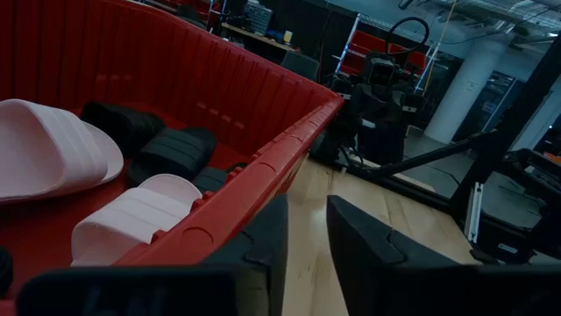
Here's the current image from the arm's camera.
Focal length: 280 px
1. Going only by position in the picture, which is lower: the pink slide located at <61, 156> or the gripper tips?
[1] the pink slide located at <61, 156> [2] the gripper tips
[2]
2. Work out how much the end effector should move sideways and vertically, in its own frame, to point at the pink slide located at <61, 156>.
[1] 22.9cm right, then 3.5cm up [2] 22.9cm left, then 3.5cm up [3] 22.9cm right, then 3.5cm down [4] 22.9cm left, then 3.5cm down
[4]
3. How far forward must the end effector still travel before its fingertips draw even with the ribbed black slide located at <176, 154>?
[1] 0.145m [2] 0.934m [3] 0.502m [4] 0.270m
[4]
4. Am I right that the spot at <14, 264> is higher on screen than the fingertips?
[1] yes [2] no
[2]
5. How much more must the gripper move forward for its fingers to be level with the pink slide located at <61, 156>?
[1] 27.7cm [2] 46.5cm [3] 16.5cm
[3]
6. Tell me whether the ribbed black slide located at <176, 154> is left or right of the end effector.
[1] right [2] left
[2]
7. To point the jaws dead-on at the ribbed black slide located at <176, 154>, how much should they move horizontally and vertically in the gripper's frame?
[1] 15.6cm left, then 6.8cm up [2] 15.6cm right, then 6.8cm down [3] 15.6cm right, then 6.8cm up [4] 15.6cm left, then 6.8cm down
[4]
